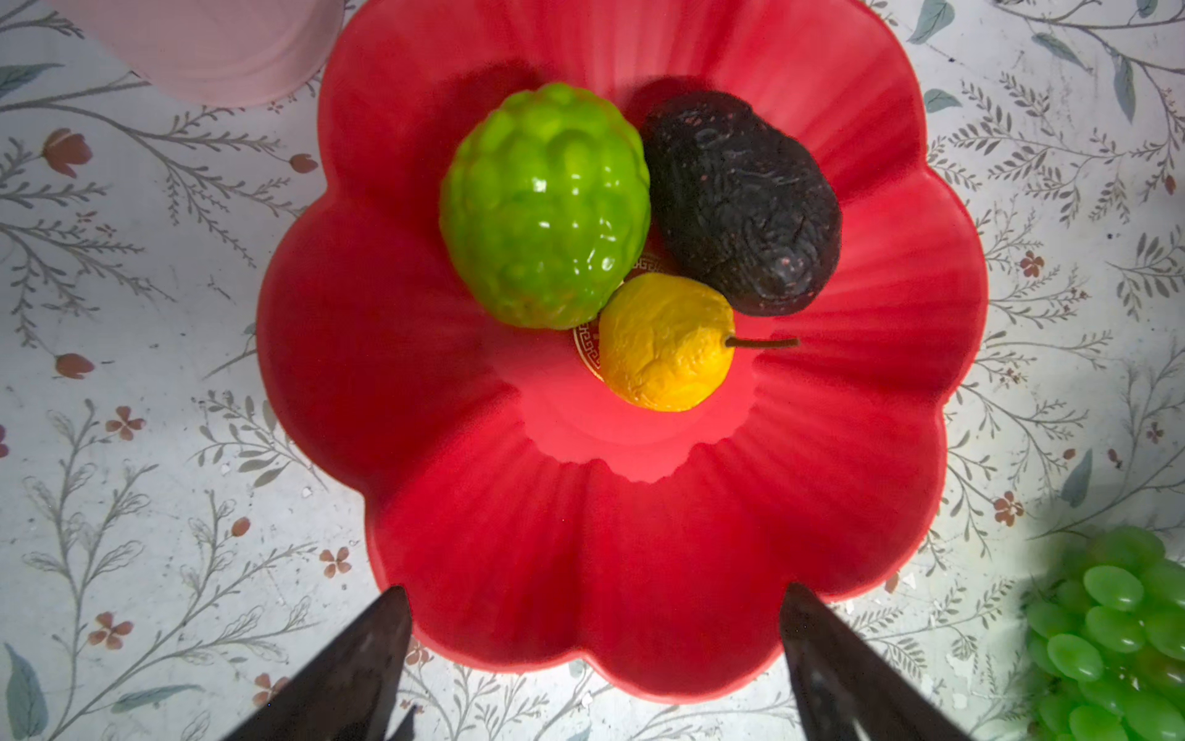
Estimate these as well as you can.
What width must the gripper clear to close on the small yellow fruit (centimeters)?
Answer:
5.0
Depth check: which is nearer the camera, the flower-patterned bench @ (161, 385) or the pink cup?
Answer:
pink cup
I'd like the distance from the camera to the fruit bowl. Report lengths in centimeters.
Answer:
18.1
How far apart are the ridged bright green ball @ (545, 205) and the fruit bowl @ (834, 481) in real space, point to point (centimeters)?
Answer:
16.2
